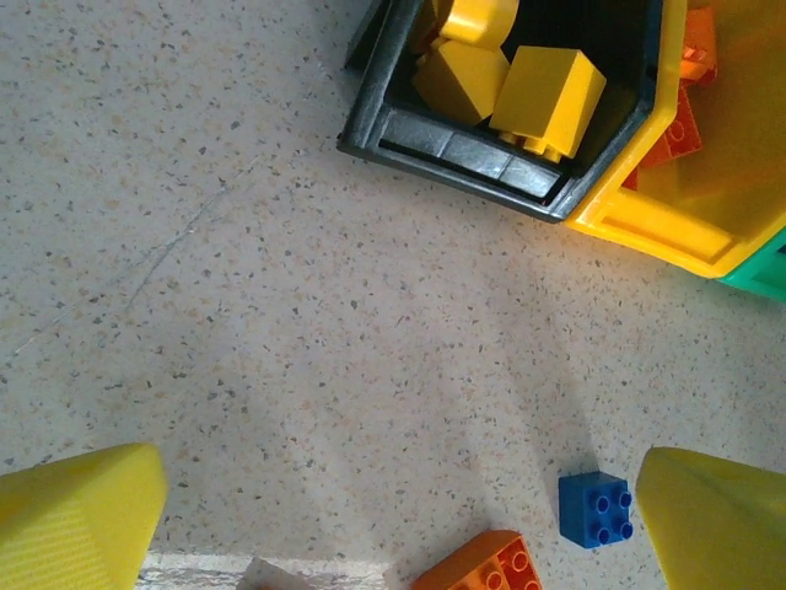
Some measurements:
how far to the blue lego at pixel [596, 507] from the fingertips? 20.5 centimetres.
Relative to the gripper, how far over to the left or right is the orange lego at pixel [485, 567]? Right 4.1 centimetres.
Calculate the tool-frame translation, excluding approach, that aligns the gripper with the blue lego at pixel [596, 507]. Right 10.4 centimetres; down 14.1 centimetres.
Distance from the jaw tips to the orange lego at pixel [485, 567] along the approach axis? 7.3 centimetres.
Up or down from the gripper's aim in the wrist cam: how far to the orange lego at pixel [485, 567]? Down 14.2 centimetres.
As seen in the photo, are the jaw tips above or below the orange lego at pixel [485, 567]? Above.
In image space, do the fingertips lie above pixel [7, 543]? Yes.
